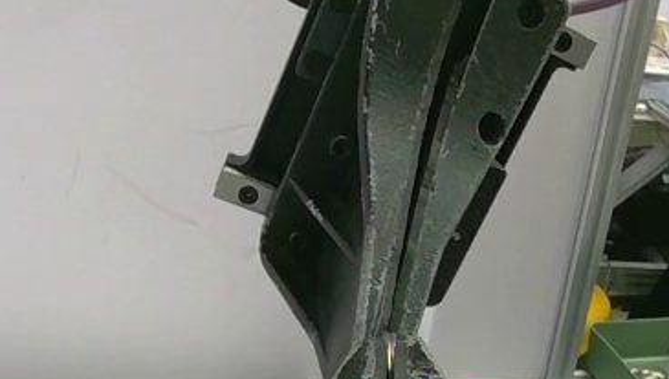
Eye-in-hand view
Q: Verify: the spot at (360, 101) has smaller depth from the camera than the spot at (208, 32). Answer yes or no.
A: Yes.
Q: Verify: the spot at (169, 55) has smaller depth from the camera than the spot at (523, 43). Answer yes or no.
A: No.
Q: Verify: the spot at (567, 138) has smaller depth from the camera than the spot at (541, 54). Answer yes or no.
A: No.
